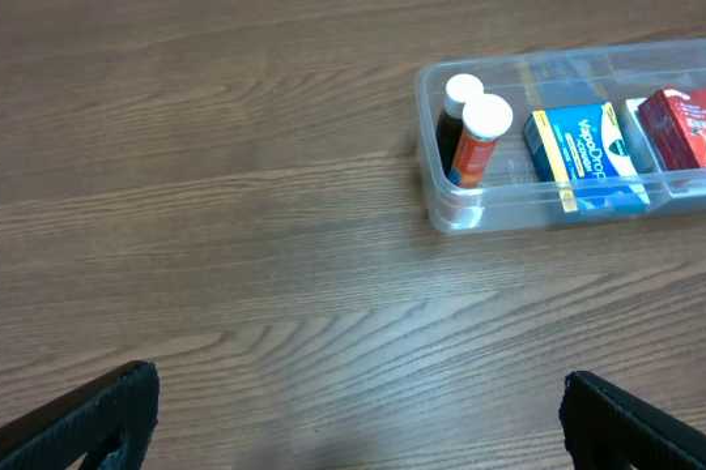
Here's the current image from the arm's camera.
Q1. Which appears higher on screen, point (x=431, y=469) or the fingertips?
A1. the fingertips

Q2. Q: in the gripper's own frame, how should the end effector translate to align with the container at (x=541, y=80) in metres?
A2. right: 0.169 / up: 0.030

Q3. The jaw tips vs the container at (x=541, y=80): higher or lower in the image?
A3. lower

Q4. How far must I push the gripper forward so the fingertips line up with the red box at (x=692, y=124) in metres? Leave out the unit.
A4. 0.295

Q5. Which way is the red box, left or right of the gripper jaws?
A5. right

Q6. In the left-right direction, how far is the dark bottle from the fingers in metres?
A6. right: 0.085

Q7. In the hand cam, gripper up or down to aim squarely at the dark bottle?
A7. up

